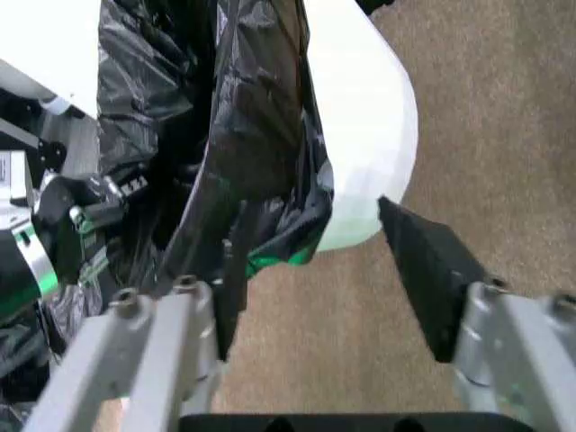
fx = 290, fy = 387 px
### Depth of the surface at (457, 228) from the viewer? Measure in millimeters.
416 mm

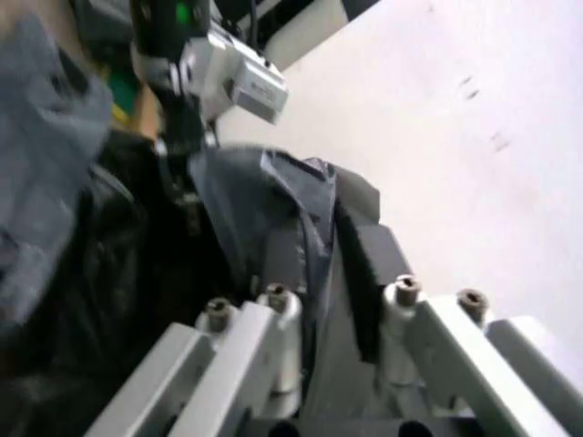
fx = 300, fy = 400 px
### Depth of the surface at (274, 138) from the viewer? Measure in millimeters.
713 mm

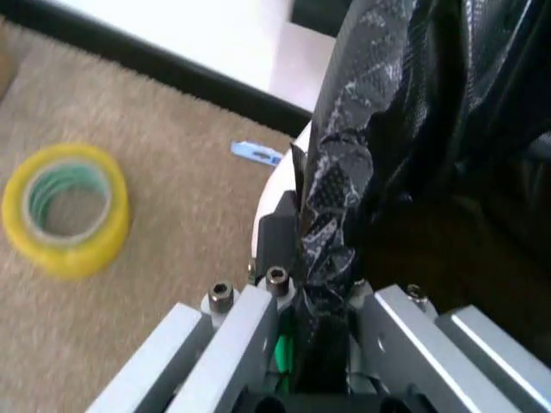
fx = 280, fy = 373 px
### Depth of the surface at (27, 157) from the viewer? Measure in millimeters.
361 mm

